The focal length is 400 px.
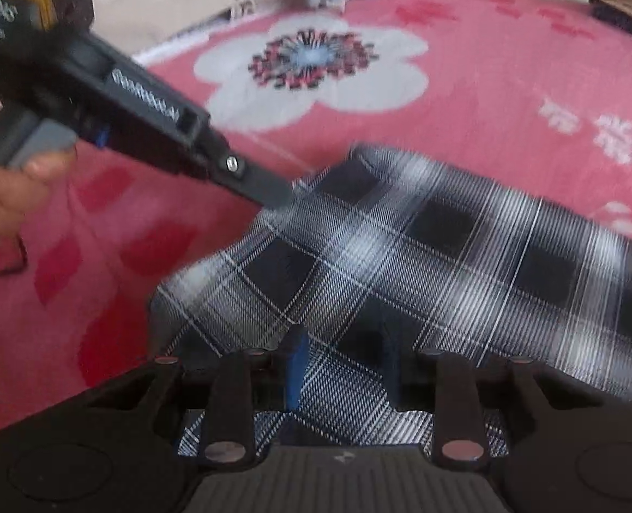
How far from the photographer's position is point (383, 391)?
147mm

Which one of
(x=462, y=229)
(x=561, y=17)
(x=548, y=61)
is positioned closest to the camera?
(x=462, y=229)

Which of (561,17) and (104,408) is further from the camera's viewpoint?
(561,17)

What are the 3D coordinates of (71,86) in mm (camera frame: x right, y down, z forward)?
(-91, -60, 120)

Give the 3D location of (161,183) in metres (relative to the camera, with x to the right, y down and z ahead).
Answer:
(-0.107, -0.049, 0.264)

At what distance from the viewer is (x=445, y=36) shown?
0.381 meters

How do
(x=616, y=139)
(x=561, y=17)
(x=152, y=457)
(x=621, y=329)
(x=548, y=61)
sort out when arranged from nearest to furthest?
(x=152, y=457) → (x=621, y=329) → (x=616, y=139) → (x=548, y=61) → (x=561, y=17)

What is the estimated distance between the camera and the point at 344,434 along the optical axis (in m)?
0.137

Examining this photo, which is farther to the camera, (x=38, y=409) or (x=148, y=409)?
(x=38, y=409)

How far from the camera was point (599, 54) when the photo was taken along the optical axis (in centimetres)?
35.2

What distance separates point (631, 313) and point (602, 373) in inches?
1.52

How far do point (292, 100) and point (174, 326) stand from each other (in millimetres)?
221

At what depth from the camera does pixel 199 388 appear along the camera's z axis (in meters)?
0.086

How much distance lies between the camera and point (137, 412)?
66 mm

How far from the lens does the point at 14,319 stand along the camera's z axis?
0.205 m

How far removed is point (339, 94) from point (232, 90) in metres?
0.096

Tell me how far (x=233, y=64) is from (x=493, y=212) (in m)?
0.295

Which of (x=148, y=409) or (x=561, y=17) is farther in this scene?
(x=561, y=17)

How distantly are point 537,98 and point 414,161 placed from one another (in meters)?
0.163

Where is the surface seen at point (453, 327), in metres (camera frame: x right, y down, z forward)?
(0.057, 0.030, 0.161)

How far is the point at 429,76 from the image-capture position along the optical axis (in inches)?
12.51

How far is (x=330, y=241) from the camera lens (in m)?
0.191

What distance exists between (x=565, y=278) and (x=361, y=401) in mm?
111
